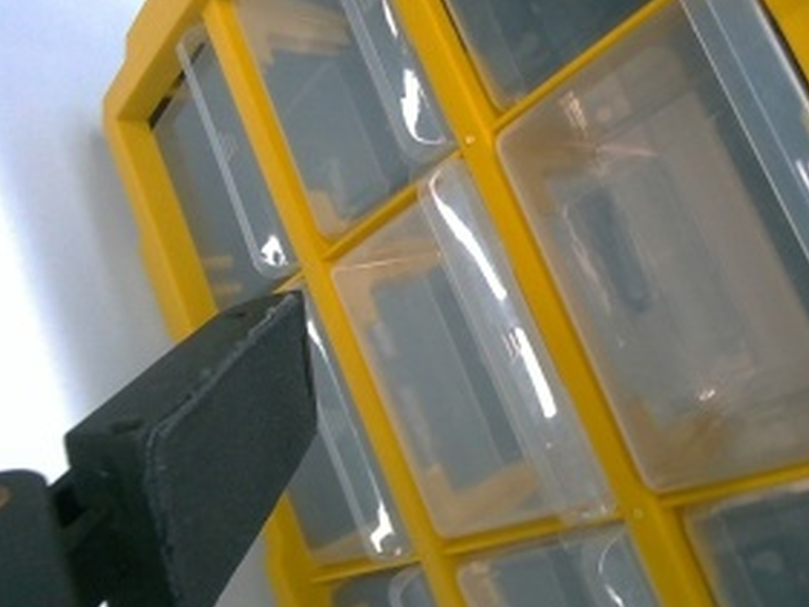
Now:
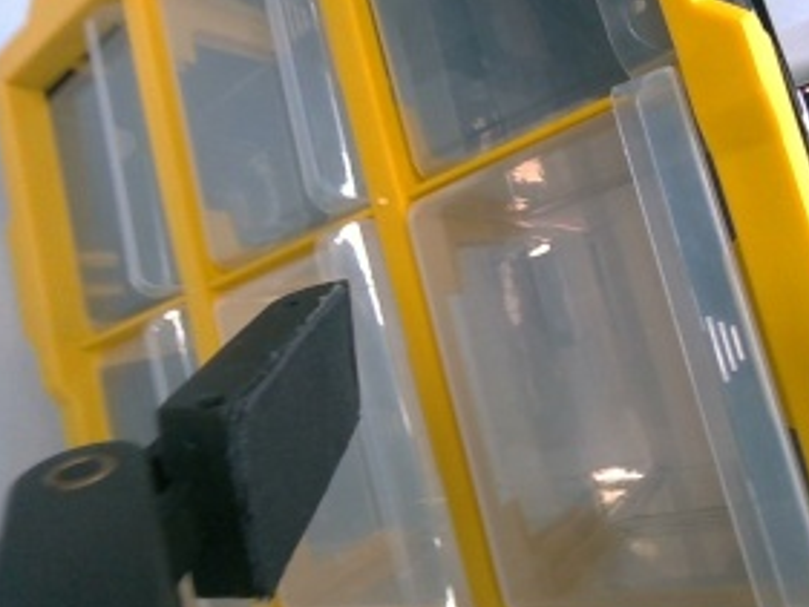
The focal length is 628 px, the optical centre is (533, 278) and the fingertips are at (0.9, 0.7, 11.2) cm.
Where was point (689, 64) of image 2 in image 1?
out of view
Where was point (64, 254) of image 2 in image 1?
[191, 262]
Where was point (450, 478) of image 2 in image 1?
[576, 387]
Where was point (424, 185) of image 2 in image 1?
[505, 117]
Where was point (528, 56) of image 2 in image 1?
out of view
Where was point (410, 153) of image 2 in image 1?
[486, 92]
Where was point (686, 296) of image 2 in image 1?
[773, 146]
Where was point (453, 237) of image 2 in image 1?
[538, 164]
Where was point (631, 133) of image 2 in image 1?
[698, 13]
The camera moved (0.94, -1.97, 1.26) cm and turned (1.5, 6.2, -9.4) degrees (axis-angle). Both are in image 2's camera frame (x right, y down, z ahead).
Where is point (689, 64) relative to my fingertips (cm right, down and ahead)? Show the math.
Same point in image 1: out of view, so can't triangulate
Depth by eye ≈ 12.9 cm
Right of the camera = (x - centre x) * depth / focal length = (689 - 533) * 12.9 / 628 = 3.2 cm
Down from the camera = (y - centre y) * depth / focal length = (64 - 278) * 12.9 / 628 = -4.4 cm
From the fingertips = (right, down, depth) - fingertips = (3.2, -4.4, 12.9) - (0.9, 0.7, 11.2) = (2.3, -5.1, 1.7) cm
Between the fingers? no
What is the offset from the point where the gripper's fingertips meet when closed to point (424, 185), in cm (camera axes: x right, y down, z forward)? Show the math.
Same point in image 1: (505, 117)
Lens distortion: small
With the camera's turn undone = (505, 117) rotated by (-1.5, -6.2, 9.4) degrees = (463, 125)
Shift in y = 125 - 185 = -60 px
Pixels from centre = 125 - 278 = -153 px
Depth = (focal length * move down - pixels from centre * move ahead) / shift = (628 * (-1.97) - (-153) * 1.26) / (-60) = (-1237.16 - (-192.78)) / (-60) = -1044.38 / (-60) = 17.4 cm
Right of the camera = (x - centre x) * depth / focal length = (424 - 533) * 17.4 / 628 = -3.0 cm
Down from the camera = (y - centre y) * depth / focal length = (185 - 278) * 17.4 / 628 = -2.6 cm
From the fingertips = (right, down, depth) - fingertips = (-3.0, -2.6, 17.4) - (0.9, 0.7, 11.2) = (-3.9, -3.3, 6.2) cm
Between the fingers? no
